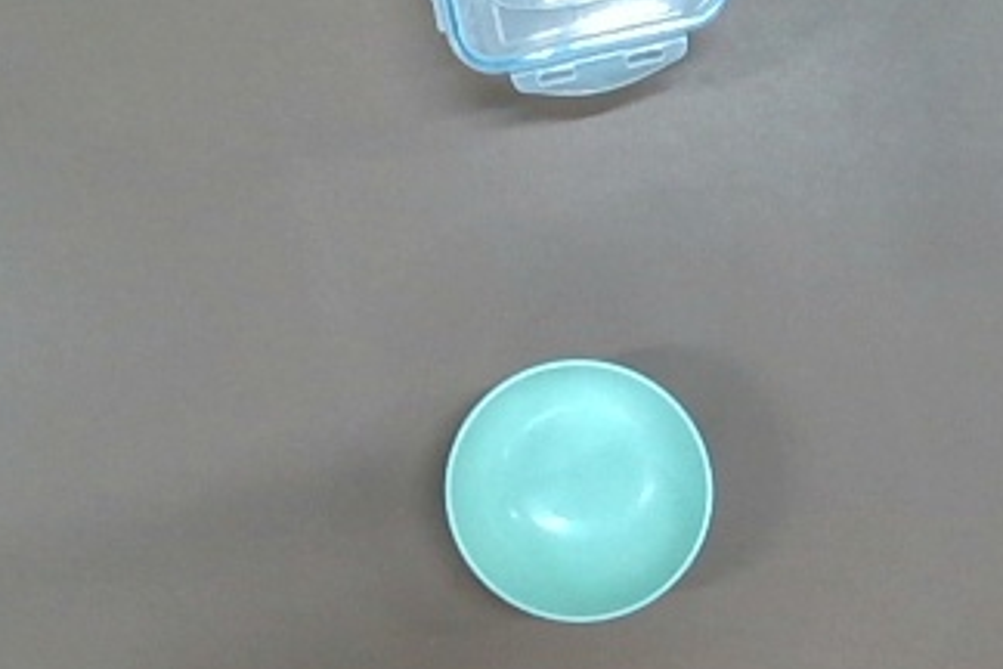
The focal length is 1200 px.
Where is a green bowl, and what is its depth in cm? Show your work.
Location: (577, 475)
Edge pixels: (447, 490), (713, 490)
Span in pixels = 713 − 447 = 266 px
Physical span ≈ 13.8 cm
Distance = focal length × physical span / span in pixels = 1200 × 13.8 / 266 = 62.3 cm
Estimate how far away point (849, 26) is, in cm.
59.9
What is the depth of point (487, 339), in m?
0.636
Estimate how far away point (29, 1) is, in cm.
61.0
